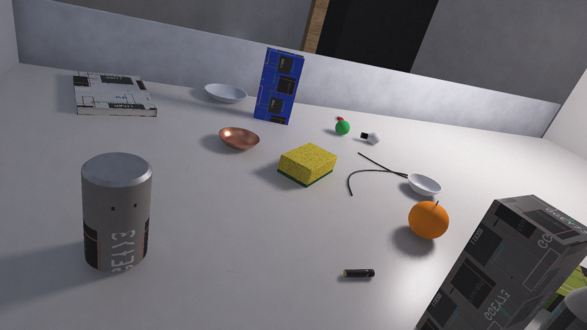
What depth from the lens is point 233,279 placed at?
42.3 cm

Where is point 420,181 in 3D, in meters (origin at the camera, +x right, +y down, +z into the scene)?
(0.286, 0.036, 0.787)

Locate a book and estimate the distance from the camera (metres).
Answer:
(111,95), 0.765 metres

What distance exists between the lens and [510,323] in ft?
1.129

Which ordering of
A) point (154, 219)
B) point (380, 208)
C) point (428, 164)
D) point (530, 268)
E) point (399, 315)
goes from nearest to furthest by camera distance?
point (530, 268) → point (399, 315) → point (154, 219) → point (380, 208) → point (428, 164)

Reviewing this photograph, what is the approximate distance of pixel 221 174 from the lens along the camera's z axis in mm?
625

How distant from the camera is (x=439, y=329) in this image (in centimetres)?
40.0

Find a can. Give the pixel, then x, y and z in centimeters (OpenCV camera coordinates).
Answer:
[116,210], at (-17.7, 4.6, 34.8)

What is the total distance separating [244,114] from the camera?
90.2cm

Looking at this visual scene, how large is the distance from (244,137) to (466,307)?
1.750 ft

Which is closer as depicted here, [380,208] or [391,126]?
[380,208]

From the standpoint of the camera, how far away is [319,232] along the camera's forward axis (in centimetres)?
54.7

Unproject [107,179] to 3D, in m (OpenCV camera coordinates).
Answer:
(-0.179, 0.014, 0.335)

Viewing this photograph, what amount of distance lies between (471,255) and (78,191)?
51.0cm

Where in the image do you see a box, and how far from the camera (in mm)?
(278, 86), 860 mm

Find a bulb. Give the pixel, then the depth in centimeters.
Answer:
[371, 137], 92.9 centimeters

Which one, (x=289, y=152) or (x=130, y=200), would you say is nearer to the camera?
(x=130, y=200)

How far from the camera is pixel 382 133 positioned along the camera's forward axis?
104.9 cm

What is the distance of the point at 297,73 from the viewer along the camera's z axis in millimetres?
847

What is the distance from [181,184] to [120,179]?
22.9 cm

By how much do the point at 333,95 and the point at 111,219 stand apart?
915 mm
